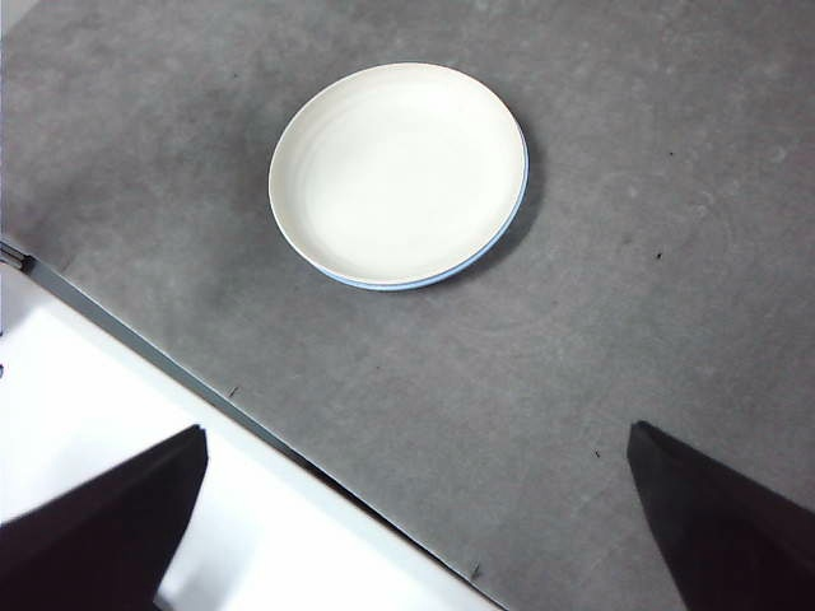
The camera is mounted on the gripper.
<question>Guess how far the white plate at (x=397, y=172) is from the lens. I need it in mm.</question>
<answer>Looks like 474 millimetres.</answer>
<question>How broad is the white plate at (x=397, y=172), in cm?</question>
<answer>That'd be about 19.7 centimetres.</answer>
